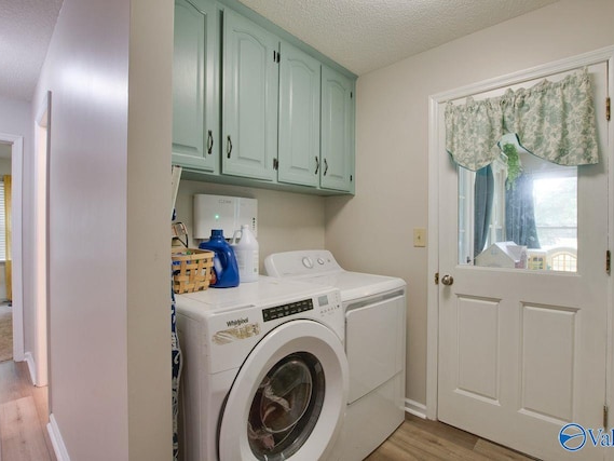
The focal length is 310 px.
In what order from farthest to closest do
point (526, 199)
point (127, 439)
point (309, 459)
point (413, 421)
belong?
point (413, 421), point (526, 199), point (309, 459), point (127, 439)

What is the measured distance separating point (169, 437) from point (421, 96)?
2.15 meters

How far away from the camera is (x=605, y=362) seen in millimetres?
1403

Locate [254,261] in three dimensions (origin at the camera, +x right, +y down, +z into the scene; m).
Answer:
(-0.27, 0.16, 1.62)

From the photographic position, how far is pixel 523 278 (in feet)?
5.37

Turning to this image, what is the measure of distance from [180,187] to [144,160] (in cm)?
91

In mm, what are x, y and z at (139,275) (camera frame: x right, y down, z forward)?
(-463, 126, 889)

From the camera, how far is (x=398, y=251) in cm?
211

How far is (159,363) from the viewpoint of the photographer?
0.93m

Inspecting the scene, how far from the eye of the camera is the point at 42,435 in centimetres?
190

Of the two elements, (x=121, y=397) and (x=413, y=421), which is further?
(x=413, y=421)

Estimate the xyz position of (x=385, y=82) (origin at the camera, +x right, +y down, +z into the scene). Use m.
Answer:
(0.55, -1.03, 2.17)

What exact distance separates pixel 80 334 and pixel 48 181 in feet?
3.65

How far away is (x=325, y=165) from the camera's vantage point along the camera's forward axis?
83.3 inches

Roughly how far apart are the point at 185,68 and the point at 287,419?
1585mm

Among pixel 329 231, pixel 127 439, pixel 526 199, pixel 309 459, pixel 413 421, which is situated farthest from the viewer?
pixel 329 231

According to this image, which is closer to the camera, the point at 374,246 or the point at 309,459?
the point at 309,459

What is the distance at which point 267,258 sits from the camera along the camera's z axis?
1993mm

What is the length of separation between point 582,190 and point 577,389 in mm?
967

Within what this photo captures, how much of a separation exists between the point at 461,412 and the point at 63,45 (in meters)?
3.01

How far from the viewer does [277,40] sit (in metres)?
1.81

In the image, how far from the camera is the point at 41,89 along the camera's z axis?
7.61 feet

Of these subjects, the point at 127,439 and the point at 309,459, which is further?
the point at 309,459
